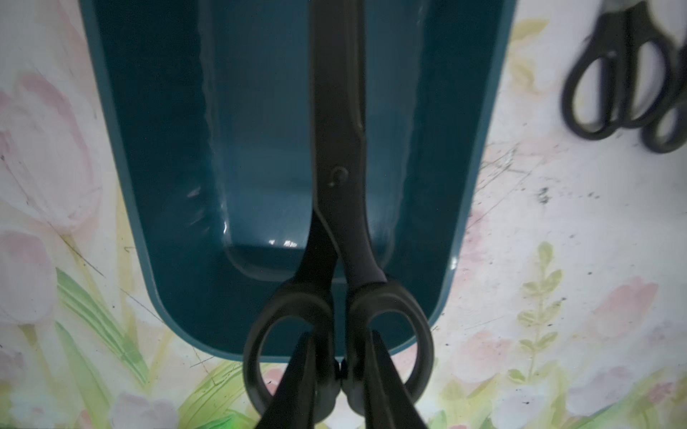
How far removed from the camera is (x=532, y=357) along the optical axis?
243 millimetres

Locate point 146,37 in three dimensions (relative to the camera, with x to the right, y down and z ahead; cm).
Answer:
(-9.3, -7.8, 11.6)

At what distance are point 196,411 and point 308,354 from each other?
10.87 inches

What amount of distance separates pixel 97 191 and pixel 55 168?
0.097 feet

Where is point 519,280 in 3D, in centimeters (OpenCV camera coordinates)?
(15.9, 5.8, 21.3)

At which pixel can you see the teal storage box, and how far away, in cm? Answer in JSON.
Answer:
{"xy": [149, 148], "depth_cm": 12.2}

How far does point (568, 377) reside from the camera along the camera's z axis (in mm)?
253

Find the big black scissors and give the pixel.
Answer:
(338, 174)

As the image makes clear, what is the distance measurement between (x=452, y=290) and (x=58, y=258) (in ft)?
1.090

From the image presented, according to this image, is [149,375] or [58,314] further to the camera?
[149,375]

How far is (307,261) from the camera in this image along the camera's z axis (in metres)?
0.092

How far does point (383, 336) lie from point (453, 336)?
0.422 feet

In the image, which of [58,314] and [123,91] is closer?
[123,91]

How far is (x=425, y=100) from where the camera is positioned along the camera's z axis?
160mm

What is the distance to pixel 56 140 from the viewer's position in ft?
0.549

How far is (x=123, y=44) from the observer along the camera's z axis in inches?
4.10

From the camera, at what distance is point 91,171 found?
175mm

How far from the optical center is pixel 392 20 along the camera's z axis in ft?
0.490

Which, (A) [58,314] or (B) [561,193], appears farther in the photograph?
(A) [58,314]
